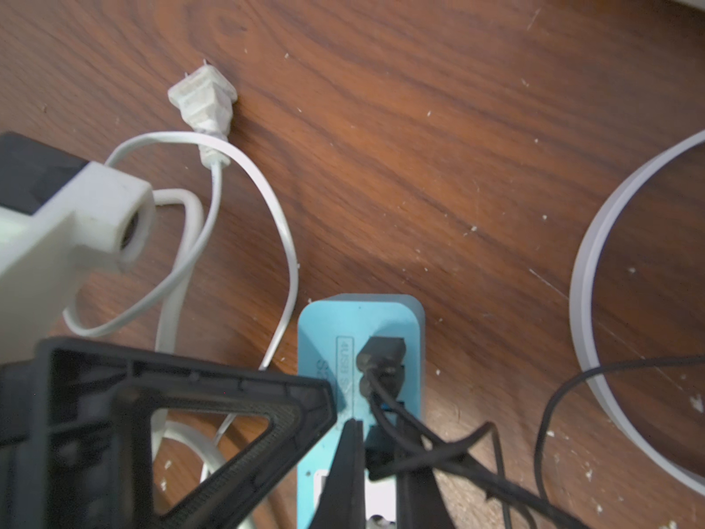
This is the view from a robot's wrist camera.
With point (584, 165) as zero, what's the depth of point (257, 340) (cm)? Return JSON. -> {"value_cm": 3.5}
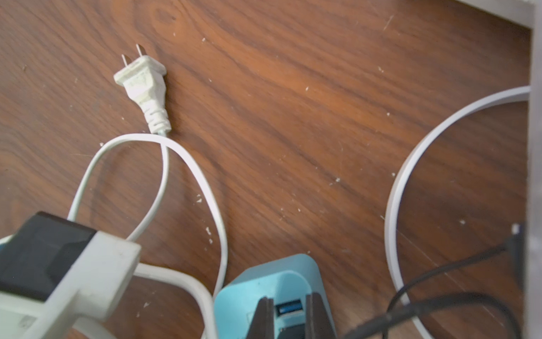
With the loose white two-prong plug at pixel (143, 82) as zero, what's the depth of point (33, 72) (cm)? Return JSON. -> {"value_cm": 5.1}
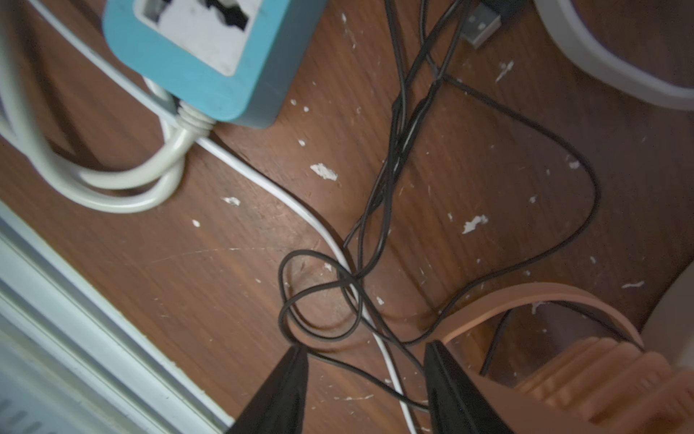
With the loose USB plug at pixel (482, 22) as zero, what's the depth of point (139, 382) (cm)? Return JSON. -> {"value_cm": 5.7}
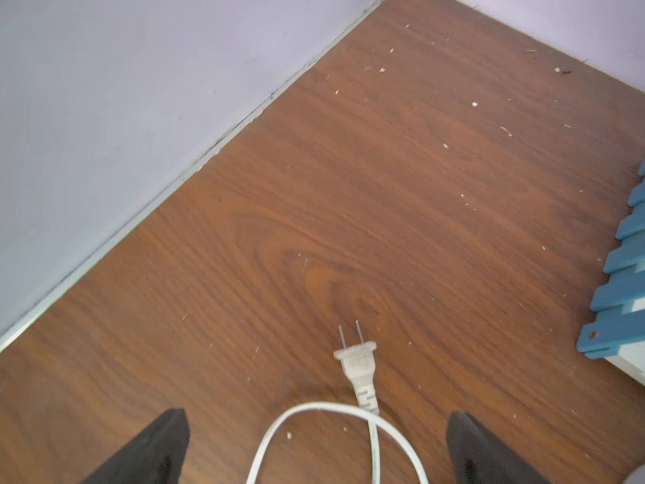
With the two-prong plug at pixel (356, 360) as zero, what's the depth of point (198, 119) (cm)? Return JSON. -> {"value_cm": 6.6}
